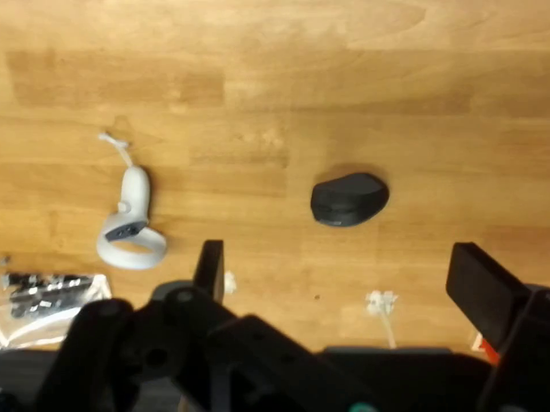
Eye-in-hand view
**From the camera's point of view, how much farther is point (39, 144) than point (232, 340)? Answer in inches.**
Around 18.8in, I think.

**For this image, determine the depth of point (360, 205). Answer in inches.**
The depth is 21.8in.

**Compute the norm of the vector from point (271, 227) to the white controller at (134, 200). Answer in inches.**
I get 7.7in.

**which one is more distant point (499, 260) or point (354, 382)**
point (499, 260)

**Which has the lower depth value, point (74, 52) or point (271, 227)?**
Point (74, 52) is closest.

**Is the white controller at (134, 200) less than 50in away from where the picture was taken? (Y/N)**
Y

